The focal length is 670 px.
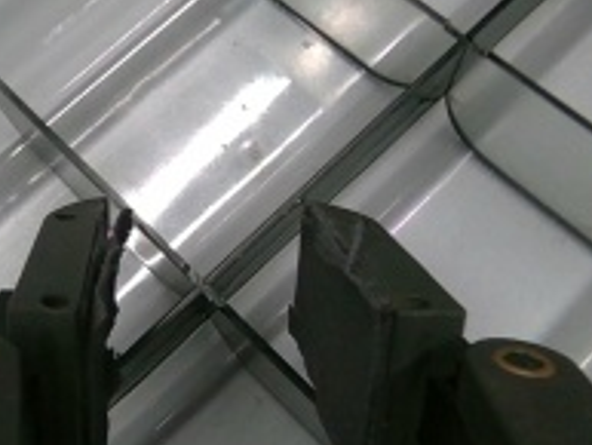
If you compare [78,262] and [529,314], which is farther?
[529,314]

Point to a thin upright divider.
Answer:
[124,207]

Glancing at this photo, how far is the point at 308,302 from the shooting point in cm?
8.4

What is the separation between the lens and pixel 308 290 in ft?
0.274

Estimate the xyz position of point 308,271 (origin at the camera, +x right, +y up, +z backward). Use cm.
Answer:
(0.1, -0.6, -8.3)

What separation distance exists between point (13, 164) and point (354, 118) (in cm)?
6.9

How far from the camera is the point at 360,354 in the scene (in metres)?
0.069

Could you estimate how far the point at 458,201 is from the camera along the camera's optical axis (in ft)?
0.434

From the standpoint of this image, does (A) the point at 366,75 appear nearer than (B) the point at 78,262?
No

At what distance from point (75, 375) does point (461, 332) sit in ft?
0.119

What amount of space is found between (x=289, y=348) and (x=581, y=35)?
3.39 inches

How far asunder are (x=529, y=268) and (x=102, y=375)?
0.282 feet

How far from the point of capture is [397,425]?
2.63 inches

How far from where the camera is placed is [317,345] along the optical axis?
0.266ft

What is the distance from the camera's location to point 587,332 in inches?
4.96

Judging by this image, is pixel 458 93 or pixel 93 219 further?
pixel 458 93

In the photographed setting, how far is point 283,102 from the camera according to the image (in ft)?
0.451

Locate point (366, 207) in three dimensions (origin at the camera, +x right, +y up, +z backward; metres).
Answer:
(0.012, 0.003, -0.130)
